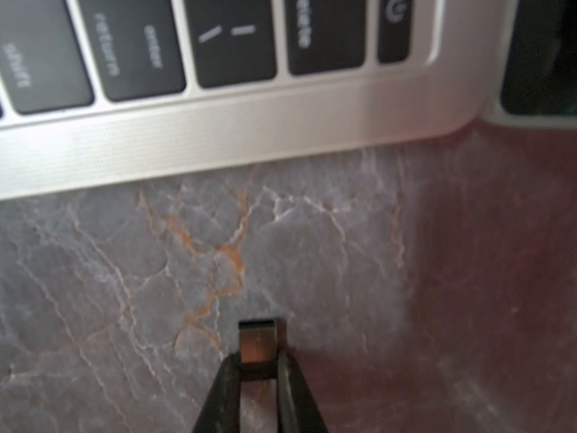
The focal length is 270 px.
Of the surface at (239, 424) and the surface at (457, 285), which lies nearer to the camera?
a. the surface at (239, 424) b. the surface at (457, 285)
a
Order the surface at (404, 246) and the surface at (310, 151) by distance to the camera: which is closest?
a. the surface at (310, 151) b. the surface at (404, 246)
a
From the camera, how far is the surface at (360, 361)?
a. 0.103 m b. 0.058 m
a
